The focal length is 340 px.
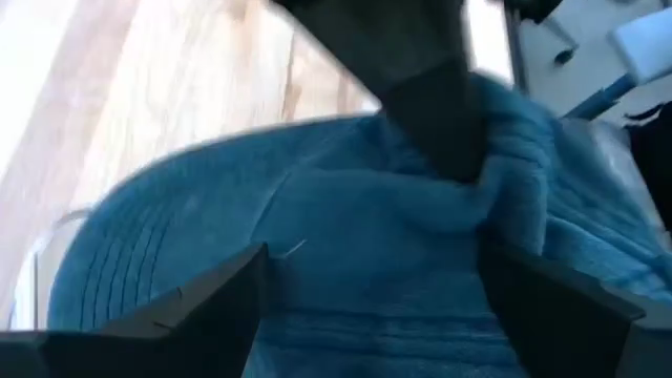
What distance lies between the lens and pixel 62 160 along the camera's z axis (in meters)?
0.25

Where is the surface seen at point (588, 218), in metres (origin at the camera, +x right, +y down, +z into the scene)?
(0.081, 0.009, 0.109)

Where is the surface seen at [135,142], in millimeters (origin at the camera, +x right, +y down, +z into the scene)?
(-159, -39, 264)

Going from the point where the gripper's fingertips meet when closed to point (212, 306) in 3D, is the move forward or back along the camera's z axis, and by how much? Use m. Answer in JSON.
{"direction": "back", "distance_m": 0.039}

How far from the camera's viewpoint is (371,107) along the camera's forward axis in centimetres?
31.7

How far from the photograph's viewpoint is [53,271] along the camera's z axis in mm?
224

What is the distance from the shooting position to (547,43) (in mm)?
1394

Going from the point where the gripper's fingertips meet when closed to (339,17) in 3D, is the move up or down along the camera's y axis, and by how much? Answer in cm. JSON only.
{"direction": "up", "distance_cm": 6.9}

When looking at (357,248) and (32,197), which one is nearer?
(357,248)

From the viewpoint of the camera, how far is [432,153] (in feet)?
0.36

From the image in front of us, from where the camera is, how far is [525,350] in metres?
0.08

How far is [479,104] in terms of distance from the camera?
0.10 meters

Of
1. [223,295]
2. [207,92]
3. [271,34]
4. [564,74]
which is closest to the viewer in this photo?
[223,295]

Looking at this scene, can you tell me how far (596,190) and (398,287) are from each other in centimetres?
7.4

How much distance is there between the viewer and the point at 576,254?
0.338 feet

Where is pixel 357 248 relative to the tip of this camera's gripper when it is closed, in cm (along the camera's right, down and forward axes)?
(-0.4, -0.1, 0.4)

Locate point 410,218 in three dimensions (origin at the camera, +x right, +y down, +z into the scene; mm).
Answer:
(23, 9, 111)

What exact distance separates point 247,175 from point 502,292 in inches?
4.27

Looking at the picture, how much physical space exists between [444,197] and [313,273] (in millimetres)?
49

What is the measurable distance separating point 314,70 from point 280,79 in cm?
3.3

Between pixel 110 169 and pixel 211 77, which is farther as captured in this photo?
pixel 211 77

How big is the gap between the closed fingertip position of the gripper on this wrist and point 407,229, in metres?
0.01

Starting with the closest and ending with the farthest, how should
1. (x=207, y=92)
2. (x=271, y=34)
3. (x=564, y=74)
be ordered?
(x=207, y=92) < (x=271, y=34) < (x=564, y=74)

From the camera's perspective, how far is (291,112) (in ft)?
0.98

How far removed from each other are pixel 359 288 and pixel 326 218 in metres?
0.03

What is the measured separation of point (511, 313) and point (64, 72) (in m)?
0.35

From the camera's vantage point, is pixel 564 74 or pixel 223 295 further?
pixel 564 74
